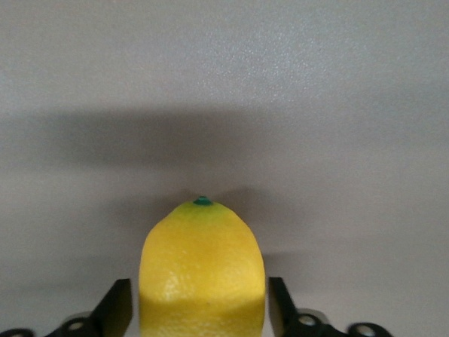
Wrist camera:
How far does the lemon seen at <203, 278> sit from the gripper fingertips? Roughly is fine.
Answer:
Close to 6 cm.
